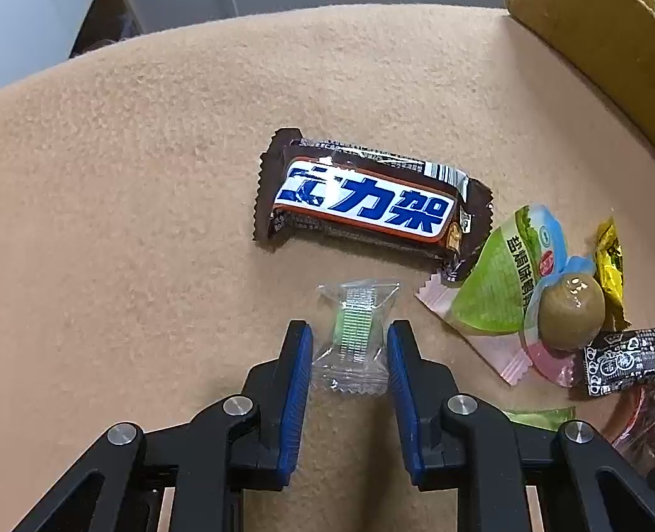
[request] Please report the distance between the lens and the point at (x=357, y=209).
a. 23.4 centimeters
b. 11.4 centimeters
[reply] b
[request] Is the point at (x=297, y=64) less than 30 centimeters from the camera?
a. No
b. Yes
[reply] b
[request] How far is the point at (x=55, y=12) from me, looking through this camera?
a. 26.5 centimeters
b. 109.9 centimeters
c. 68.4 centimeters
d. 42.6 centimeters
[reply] a
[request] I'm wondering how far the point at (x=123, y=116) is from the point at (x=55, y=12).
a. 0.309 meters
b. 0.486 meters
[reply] a
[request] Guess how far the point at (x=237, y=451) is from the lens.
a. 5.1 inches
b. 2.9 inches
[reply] b
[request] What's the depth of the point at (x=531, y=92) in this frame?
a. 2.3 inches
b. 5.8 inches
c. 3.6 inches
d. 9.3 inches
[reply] b
